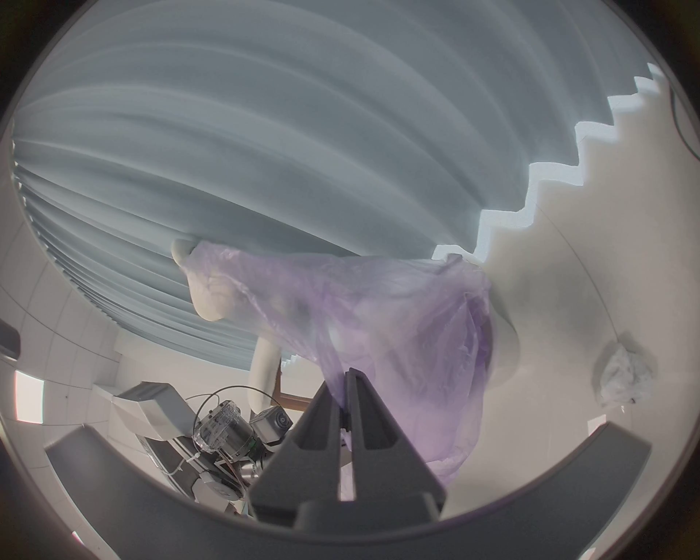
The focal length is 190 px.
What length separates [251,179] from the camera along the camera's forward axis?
0.370 meters

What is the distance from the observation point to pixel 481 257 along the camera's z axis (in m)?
0.445

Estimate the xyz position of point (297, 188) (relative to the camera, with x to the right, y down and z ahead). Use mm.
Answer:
(-120, -216, 408)

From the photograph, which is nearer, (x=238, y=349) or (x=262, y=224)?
(x=262, y=224)

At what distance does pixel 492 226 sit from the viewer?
42.7cm

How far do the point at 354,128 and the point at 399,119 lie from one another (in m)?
0.086

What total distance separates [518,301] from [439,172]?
1.097 feet

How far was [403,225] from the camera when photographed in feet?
1.732

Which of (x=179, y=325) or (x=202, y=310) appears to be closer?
(x=202, y=310)

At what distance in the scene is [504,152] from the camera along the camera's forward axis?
0.848 ft

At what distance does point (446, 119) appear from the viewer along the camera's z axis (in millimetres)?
244

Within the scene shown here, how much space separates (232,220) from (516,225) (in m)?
0.761

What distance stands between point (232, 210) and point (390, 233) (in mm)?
456

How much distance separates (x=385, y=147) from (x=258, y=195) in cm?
28.9

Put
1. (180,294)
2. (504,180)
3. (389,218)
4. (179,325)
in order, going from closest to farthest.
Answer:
(504,180) < (389,218) < (180,294) < (179,325)

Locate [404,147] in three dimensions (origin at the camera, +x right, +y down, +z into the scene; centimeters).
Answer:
(10.9, -26.2, 31.6)

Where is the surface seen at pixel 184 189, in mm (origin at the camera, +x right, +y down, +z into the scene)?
(-459, -257, 392)

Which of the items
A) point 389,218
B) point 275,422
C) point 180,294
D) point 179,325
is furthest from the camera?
point 179,325

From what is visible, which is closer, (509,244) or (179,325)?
(509,244)

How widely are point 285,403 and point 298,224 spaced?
1.465ft

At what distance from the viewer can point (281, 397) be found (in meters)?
0.416

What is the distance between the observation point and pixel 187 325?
44.79 inches

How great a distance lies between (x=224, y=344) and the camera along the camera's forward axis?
1436 mm
